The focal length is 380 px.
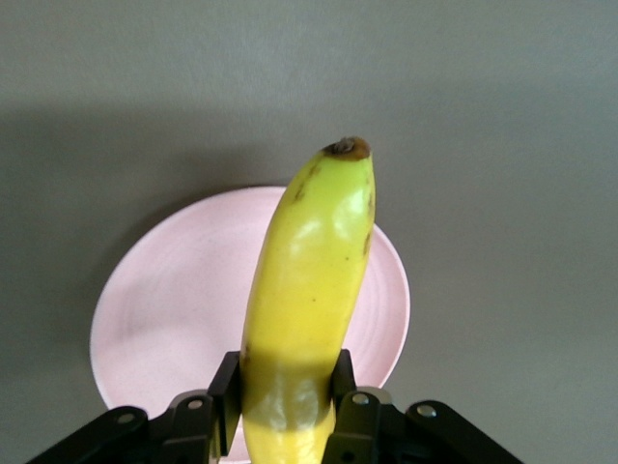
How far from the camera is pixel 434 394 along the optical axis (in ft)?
1.070

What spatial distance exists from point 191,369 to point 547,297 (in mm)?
299

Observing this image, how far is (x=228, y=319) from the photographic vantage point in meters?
0.237

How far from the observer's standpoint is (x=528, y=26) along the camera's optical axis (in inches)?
9.37

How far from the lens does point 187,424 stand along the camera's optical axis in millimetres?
105

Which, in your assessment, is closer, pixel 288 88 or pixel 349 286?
pixel 349 286

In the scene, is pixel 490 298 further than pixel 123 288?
Yes

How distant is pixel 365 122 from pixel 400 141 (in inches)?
1.09

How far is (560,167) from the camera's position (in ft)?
0.930

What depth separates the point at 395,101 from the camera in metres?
0.230

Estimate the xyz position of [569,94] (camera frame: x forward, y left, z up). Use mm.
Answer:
(264, -184, 99)

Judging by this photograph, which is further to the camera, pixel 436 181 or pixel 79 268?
pixel 436 181

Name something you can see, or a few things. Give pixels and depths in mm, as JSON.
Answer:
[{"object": "yellow banana", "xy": [309, 280], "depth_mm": 119}, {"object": "pale pink plate", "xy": [175, 309], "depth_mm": 224}]

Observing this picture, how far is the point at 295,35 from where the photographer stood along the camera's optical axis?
20.2 cm

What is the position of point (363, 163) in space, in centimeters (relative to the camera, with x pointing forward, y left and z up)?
(11.5, -1.6, 2.1)

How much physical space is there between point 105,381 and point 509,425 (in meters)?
0.373

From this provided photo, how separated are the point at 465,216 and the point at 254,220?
15.7cm

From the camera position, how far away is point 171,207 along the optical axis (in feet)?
0.694
